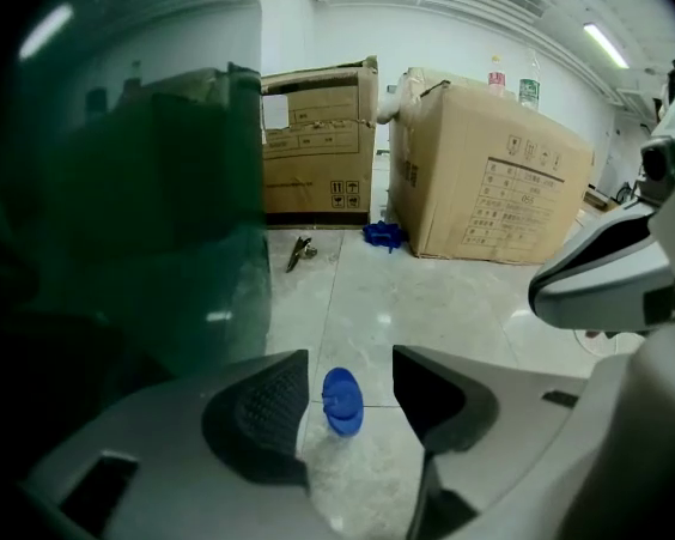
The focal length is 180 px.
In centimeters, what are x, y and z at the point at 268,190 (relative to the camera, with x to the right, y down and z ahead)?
(-24.9, -27.9, 59.6)

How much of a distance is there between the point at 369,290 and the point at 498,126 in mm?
483

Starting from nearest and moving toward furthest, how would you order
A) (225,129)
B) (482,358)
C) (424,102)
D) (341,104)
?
(225,129) → (482,358) → (424,102) → (341,104)

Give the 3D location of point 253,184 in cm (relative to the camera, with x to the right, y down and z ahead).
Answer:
(-12.6, -12.4, 24.0)

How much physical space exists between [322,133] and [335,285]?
436 mm

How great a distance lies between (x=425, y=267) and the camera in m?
0.473

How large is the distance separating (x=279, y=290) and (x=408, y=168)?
20.75 inches

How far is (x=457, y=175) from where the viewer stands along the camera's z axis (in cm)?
32.7

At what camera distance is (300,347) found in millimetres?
331

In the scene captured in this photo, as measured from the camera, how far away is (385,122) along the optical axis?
588 mm

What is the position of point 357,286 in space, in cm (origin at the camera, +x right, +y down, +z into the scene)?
(4.8, 4.2, 44.2)

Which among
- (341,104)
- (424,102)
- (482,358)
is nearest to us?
(482,358)

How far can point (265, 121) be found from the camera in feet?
1.419

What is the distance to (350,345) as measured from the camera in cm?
32.9

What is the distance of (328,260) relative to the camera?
0.526 metres

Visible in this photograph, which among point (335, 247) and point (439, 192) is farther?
point (335, 247)

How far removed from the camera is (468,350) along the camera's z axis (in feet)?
0.946

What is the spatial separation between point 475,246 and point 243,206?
22.44 inches

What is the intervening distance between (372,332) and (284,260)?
338 mm

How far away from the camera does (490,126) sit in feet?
0.778

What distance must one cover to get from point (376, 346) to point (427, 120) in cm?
51.8
